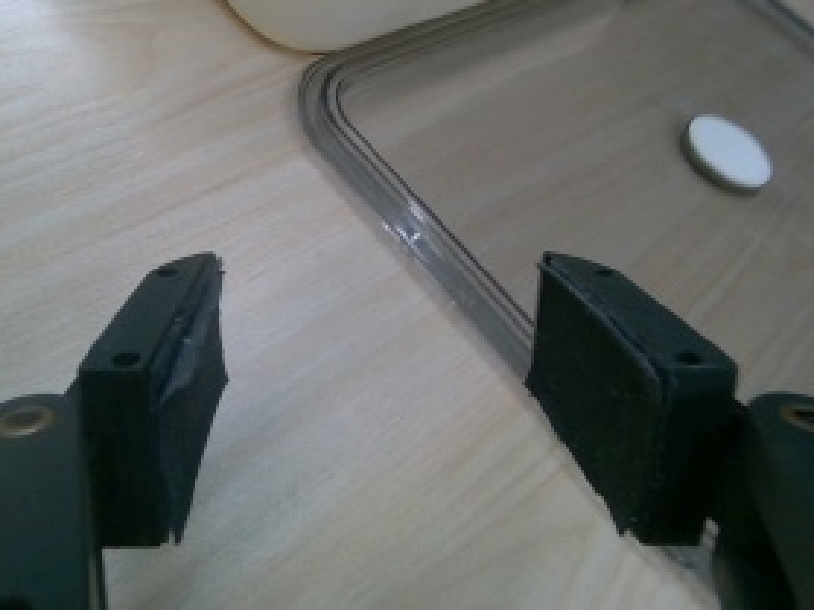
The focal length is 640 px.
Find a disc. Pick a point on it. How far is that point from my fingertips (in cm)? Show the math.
Where the fingertips would meet: pixel (372, 302), depth ~ 11.4 cm
Disc: pixel (725, 153), depth ~ 24.4 cm
Forward = object depth - fingertip depth = 24.4 - 11.4 = 13.0 cm
Right of the fingertips ~ 14.8 cm
Down from the fingertips ~ -4.9 cm
Straight-line distance = sqrt(forward**2 + right**2 + down**2) = sqrt(13.0**2 + 14.8**2 + (-4.9)**2) = 20.3 cm
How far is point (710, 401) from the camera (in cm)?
6.9
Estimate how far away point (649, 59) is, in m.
0.281
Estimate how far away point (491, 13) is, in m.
0.261
